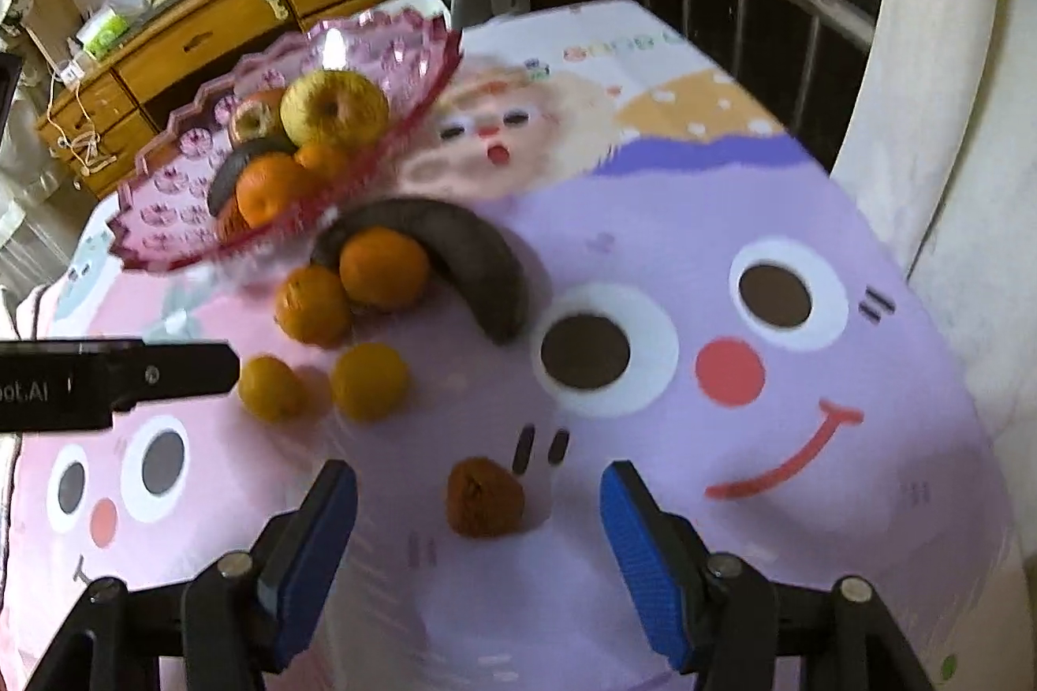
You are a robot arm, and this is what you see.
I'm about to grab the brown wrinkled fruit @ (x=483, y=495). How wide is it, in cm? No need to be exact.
3 cm
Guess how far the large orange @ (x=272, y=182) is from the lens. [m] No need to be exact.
0.23 m
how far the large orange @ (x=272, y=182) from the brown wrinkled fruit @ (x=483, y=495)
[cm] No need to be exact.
19 cm
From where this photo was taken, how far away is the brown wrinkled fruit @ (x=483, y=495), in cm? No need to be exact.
17 cm
